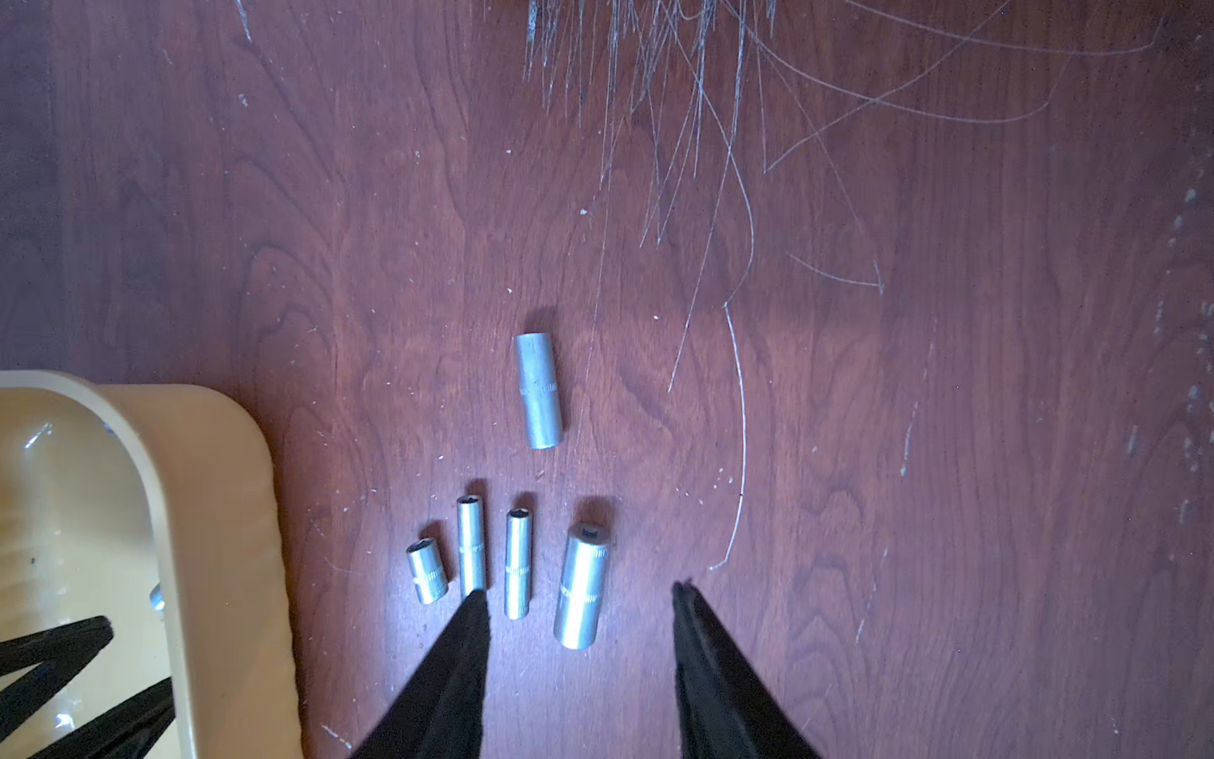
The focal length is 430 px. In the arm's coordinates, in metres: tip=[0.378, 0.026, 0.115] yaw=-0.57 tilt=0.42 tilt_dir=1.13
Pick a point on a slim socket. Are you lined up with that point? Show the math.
Slim socket: at (470, 504)
Going straight down, the gripper lands at: (605, 479)
Error right in the picture ~ -0.061 m
Error up in the picture ~ -0.010 m
Picture right, in the arm's axes = (cos(yaw), sin(yaw)) = (cos(-0.57), sin(-0.57)) = (0.842, -0.540)
Picture up, in the arm's axes = (-sin(yaw), cos(yaw)) = (0.540, 0.842)
Move = error right * picture right + error up * picture up = -0.061 * (0.842, -0.540) + (-0.010) * (0.540, 0.842) = (-0.057, 0.025) m
New position = tip + move = (0.378, 0.026) + (-0.057, 0.025) = (0.321, 0.051) m
Length of the move = sqrt((-0.057)**2 + 0.025**2) = 0.062 m
Lined up (within 0.02 m)? 0.062 >= 0.02, so no
